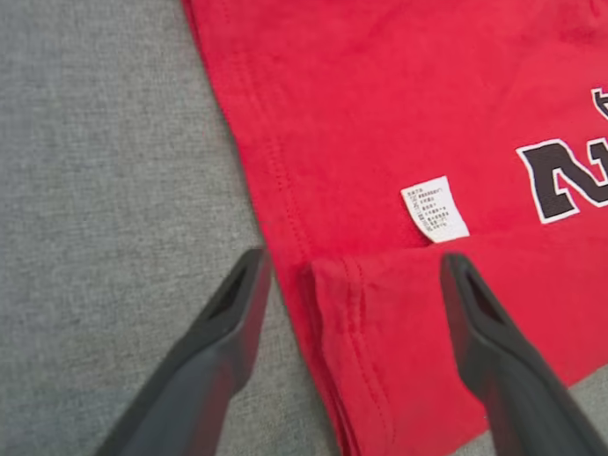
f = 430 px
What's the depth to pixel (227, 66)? 0.175 m
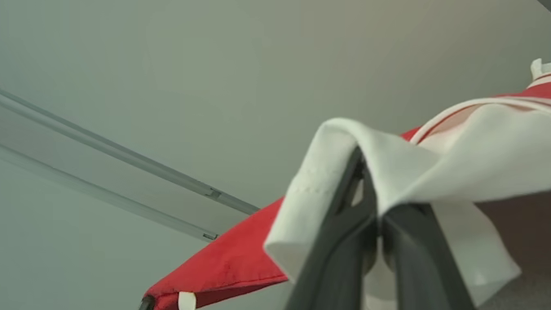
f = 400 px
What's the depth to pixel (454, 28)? 0.548 m
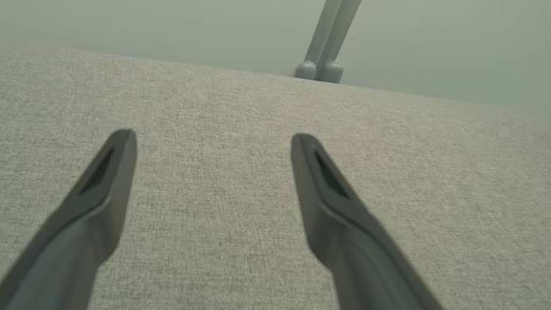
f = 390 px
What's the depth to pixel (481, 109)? 0.464 m
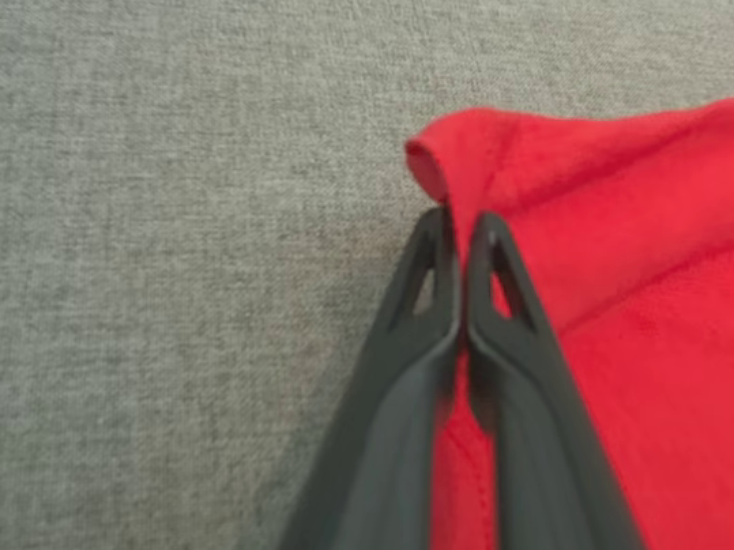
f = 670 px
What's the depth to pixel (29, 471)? 0.107 m
